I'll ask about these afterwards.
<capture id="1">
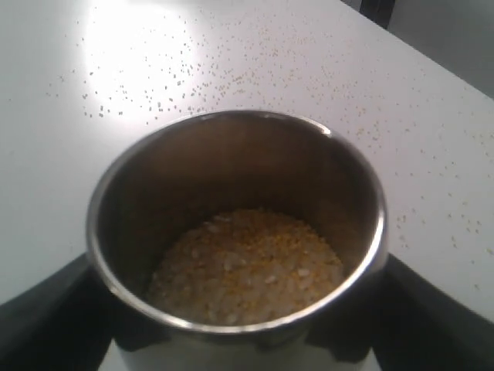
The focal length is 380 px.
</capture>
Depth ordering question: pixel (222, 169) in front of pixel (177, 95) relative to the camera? Yes
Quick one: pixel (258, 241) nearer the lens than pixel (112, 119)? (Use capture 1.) Yes
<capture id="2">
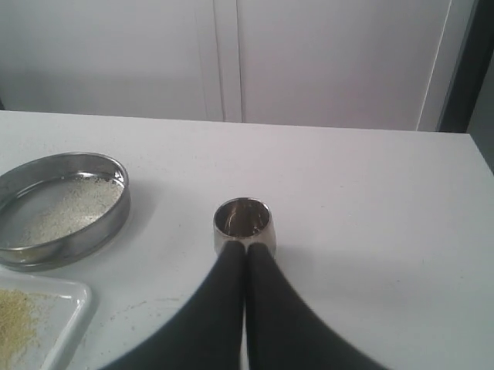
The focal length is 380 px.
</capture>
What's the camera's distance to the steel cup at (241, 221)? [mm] ~478 millimetres
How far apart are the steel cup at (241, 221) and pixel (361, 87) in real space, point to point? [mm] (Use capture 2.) ~798 millimetres
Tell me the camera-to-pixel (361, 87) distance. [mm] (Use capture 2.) ~1129 millimetres
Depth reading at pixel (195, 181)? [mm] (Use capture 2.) ~628 millimetres
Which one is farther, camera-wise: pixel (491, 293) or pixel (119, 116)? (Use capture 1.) Pixel (119, 116)
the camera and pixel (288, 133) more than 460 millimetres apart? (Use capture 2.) Yes
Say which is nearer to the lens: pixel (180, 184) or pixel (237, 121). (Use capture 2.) Pixel (180, 184)
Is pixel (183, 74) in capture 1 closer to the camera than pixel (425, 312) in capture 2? Yes
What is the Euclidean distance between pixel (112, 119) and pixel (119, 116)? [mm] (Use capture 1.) ~6 millimetres
